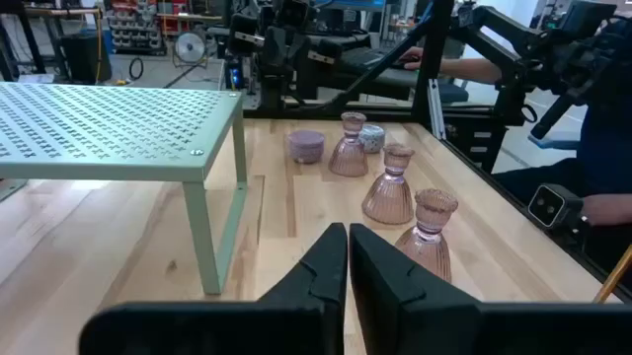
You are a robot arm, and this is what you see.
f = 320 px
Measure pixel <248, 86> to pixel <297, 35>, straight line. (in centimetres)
25.1
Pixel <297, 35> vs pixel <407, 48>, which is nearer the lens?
pixel <297, 35>
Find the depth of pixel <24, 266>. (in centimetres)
30.4
